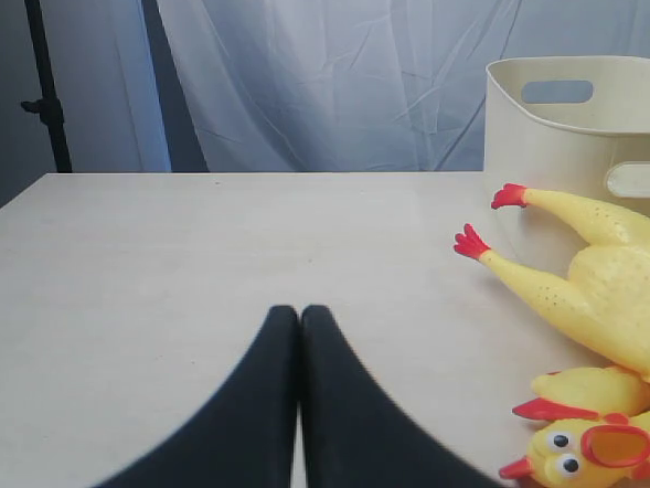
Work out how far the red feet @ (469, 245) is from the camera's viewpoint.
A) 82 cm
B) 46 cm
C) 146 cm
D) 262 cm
B
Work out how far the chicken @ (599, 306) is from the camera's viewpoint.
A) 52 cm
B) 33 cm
B
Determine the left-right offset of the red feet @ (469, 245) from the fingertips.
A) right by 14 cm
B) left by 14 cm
A
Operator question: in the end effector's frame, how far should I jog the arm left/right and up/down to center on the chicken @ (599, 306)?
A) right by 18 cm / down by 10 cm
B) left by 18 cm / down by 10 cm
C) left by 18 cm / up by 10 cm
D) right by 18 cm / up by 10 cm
A
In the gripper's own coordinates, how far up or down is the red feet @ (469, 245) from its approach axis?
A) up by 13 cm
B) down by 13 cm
B
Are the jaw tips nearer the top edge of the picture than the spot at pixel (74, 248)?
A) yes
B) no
B
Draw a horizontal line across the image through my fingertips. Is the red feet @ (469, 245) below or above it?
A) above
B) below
A
